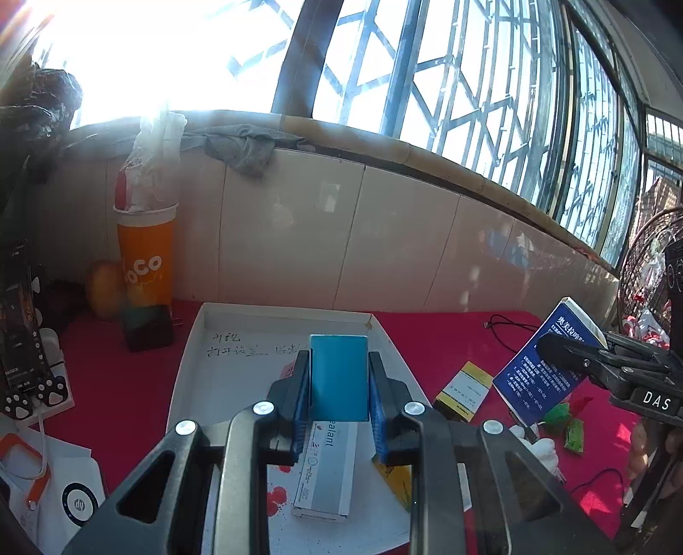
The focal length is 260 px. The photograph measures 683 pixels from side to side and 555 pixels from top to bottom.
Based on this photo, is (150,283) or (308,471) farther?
(150,283)

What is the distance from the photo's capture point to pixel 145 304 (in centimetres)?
27.4

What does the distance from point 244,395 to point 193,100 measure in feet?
1.80

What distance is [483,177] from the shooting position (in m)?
0.48

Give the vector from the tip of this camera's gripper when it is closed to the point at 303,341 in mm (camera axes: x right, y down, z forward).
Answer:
(-49, 40, 234)

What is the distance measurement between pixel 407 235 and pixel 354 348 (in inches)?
14.54

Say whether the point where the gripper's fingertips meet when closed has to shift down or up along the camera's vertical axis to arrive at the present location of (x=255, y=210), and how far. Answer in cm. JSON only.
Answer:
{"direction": "up", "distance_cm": 14.6}

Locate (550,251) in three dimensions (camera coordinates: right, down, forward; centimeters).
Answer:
(64.5, -11.3, 60.4)

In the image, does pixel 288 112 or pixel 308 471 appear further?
pixel 288 112

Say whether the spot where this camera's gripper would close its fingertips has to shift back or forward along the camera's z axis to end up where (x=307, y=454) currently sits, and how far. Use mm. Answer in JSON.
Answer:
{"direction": "forward", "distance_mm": 58}

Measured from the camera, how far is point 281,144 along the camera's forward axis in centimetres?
32.3

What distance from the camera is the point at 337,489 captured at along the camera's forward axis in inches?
6.42

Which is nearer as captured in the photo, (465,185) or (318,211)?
(318,211)

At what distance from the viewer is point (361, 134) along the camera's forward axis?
0.37 m

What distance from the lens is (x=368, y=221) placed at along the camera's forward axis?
1.332 feet

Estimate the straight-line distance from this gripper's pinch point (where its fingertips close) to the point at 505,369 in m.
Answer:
0.12

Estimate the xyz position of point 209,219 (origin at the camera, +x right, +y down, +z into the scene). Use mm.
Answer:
(-183, -99, 332)

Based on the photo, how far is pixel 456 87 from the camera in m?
0.52

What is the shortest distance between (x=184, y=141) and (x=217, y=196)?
0.311 ft

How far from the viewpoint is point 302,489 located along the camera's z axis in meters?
0.16

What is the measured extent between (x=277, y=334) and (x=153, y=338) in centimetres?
17.4

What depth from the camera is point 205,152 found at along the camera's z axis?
283 mm

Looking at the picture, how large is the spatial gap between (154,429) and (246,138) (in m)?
0.36

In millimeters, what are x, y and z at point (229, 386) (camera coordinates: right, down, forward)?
(-122, 110, 263)

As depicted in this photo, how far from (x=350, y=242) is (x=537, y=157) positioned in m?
0.84

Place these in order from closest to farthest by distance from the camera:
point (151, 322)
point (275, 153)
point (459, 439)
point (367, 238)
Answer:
1. point (459, 439)
2. point (151, 322)
3. point (275, 153)
4. point (367, 238)

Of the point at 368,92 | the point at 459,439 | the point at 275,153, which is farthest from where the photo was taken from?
the point at 368,92
